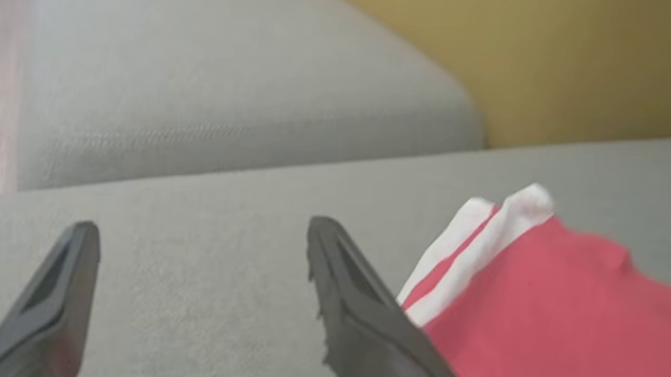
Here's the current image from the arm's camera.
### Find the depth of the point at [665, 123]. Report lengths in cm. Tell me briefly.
Estimated at 77.1 centimetres.

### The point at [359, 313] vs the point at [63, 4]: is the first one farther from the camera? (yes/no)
No

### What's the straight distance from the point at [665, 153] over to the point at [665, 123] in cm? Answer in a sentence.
It comes to 23.2 centimetres.

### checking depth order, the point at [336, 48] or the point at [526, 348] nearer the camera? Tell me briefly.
Closer: the point at [526, 348]

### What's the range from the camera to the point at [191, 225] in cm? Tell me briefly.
Roughly 34.7 centimetres from the viewpoint.

